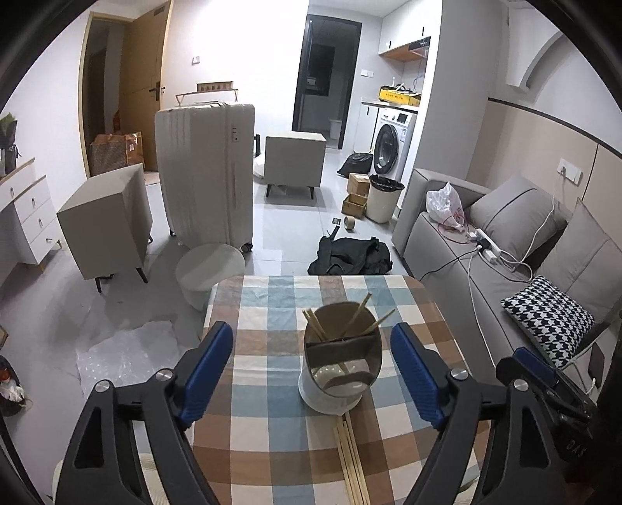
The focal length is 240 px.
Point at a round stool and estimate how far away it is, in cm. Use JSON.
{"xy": [210, 269], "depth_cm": 84.2}
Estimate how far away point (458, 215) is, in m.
0.999
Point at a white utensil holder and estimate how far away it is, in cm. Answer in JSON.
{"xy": [339, 364], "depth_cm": 33.6}
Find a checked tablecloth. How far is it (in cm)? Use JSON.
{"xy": [264, 424], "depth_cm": 33.3}
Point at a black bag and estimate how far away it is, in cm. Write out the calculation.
Pixel: (350, 256)
Opposite edges: (316, 252), (389, 253)
Apparent size = sqrt((389 - 316)^2 + (253 - 252)^2) = 73 px
Physical size: about 36.9 cm
Depth = focal length * physical size / apparent size = 240 * 36.9 / 73 = 121.3 cm
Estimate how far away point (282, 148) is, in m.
1.527
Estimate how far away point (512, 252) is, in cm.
78.9
